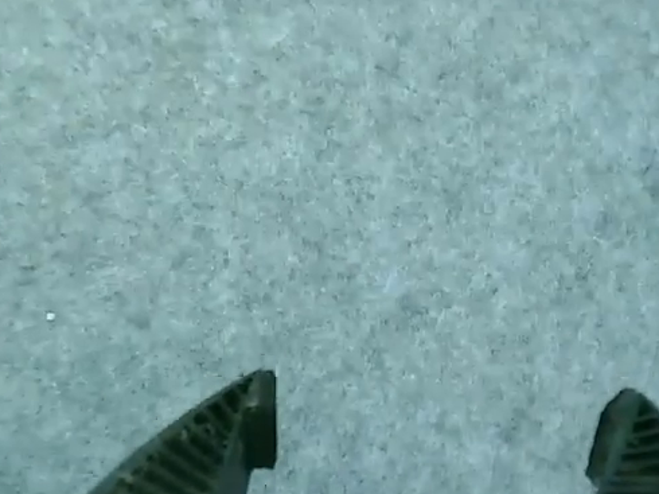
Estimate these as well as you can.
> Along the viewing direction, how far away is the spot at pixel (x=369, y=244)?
Estimated at 18.4 centimetres.
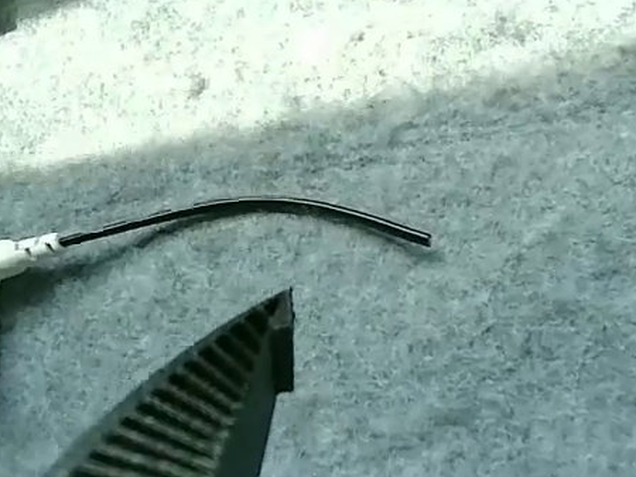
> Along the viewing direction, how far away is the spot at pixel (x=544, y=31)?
Estimated at 19.8 centimetres.
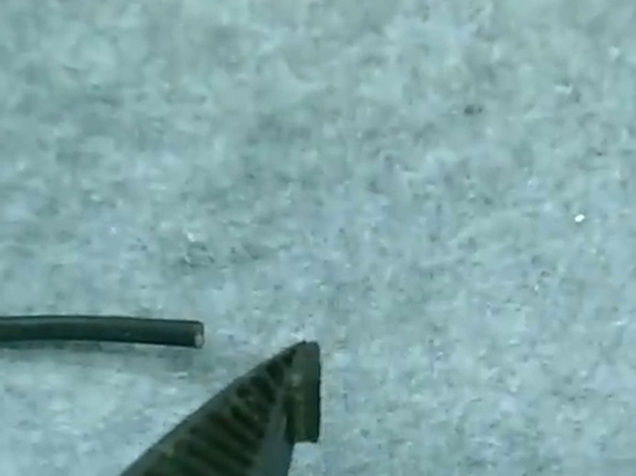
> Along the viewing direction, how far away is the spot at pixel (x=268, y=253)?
Estimated at 13.2 centimetres.
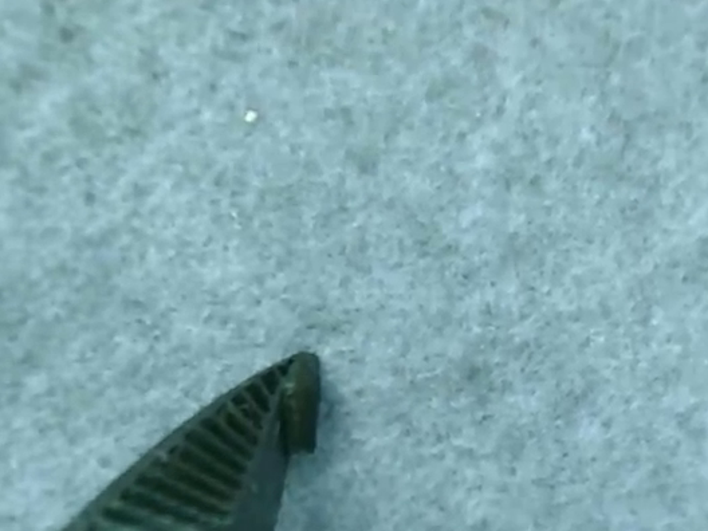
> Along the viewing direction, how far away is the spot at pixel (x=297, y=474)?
Estimated at 12.0 centimetres.
